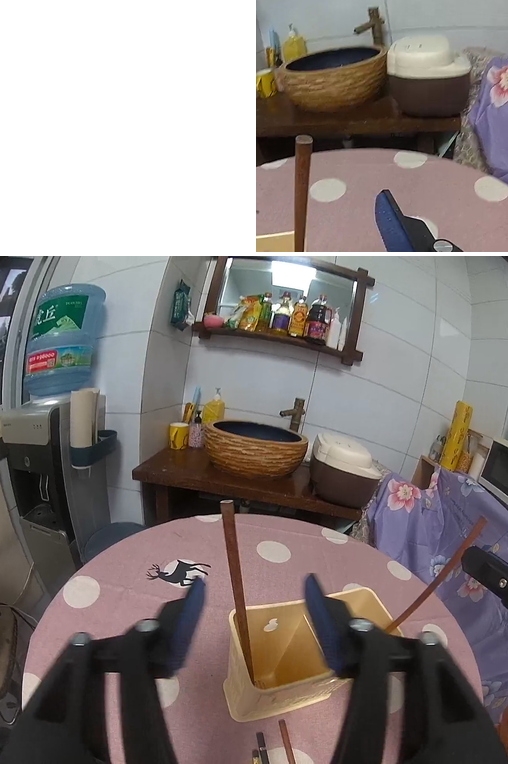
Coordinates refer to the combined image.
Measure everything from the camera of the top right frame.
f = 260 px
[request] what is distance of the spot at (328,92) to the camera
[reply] approximately 75 centimeters
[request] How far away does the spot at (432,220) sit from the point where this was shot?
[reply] approximately 41 centimeters
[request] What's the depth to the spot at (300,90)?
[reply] approximately 76 centimeters
